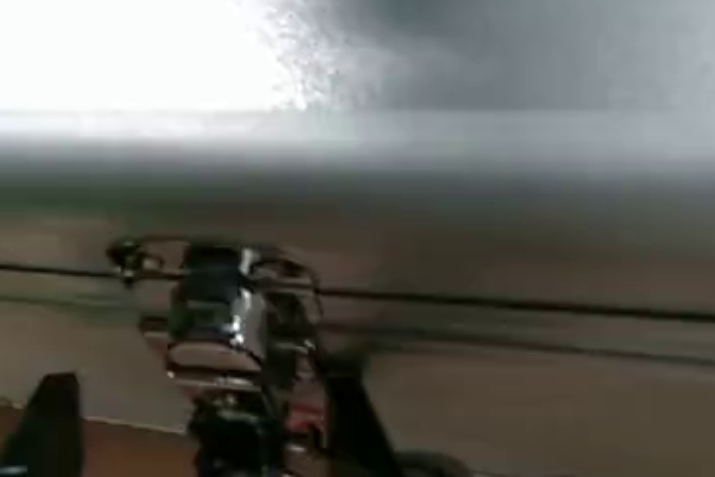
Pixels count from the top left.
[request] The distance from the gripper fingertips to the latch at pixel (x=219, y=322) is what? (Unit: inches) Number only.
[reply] 2.1
